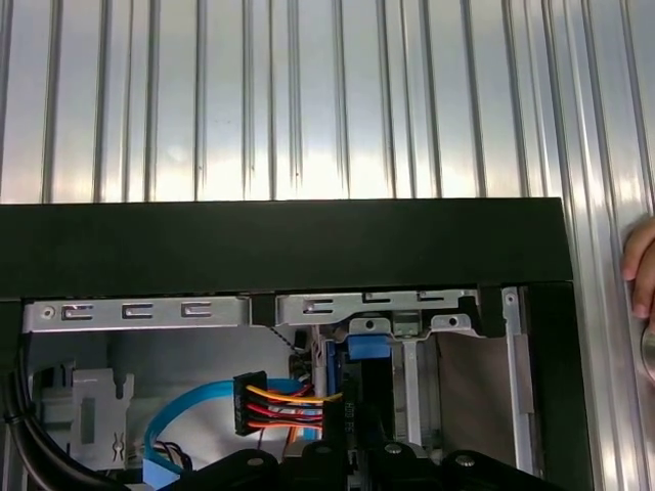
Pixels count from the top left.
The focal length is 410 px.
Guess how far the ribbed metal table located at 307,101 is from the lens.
about 35.0 cm
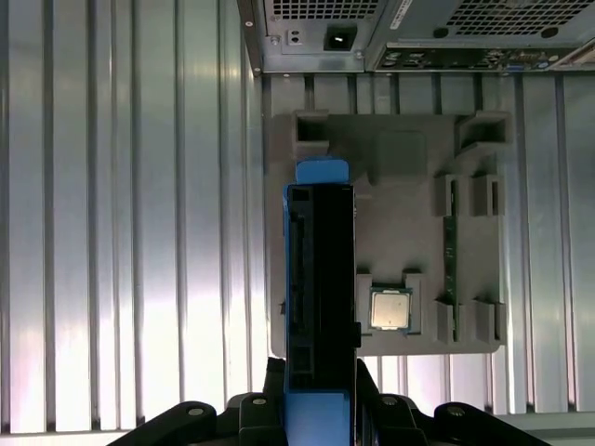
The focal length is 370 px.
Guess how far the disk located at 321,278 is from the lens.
about 12.5 cm
